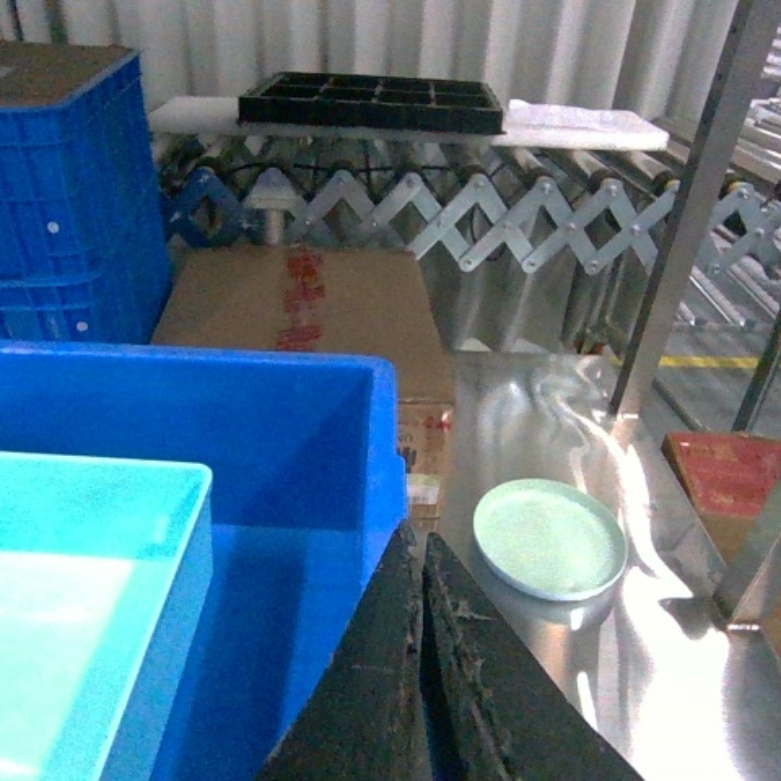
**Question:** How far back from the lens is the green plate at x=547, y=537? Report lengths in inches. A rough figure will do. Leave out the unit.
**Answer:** 32

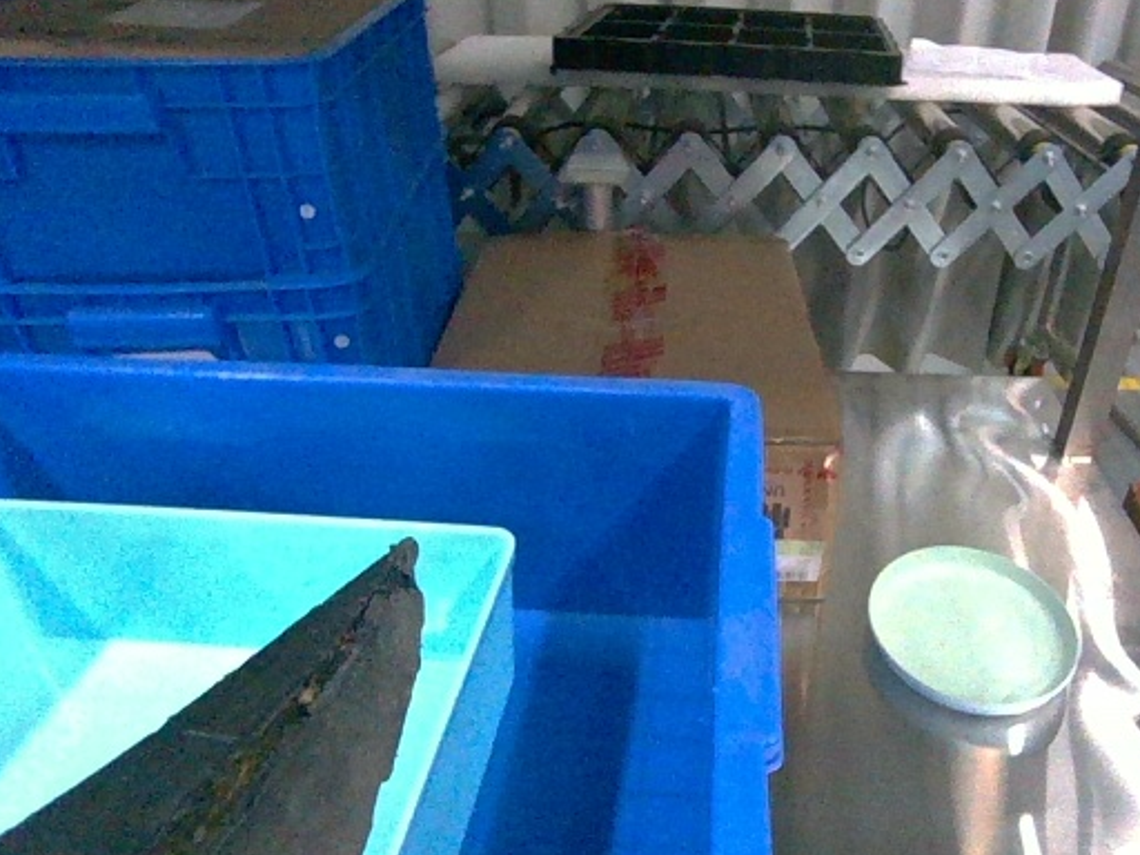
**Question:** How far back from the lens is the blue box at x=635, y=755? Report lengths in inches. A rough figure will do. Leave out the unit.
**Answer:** 20

